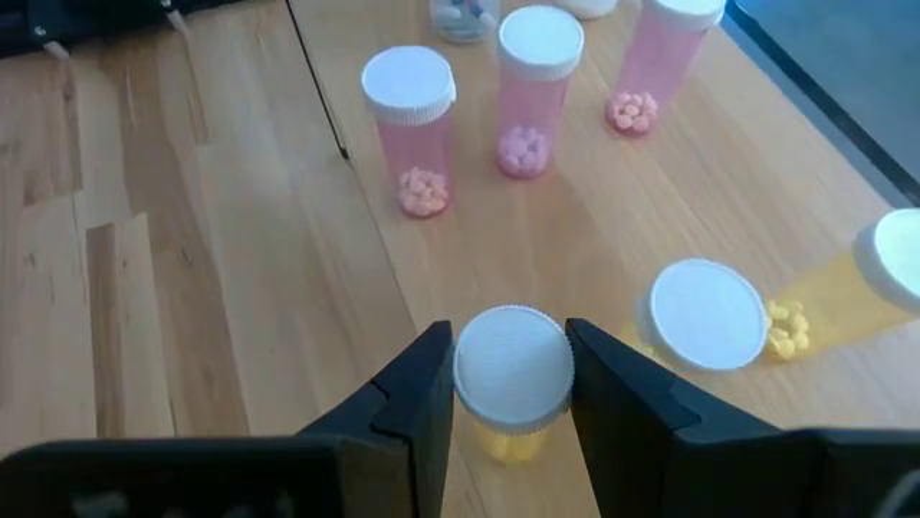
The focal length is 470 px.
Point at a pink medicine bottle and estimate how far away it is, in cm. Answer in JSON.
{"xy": [407, 78], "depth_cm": 13.4}
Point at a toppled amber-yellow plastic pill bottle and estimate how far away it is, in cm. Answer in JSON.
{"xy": [697, 330], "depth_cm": 10.2}
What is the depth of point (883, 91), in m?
1.556
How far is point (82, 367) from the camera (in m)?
0.305
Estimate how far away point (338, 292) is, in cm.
33.1
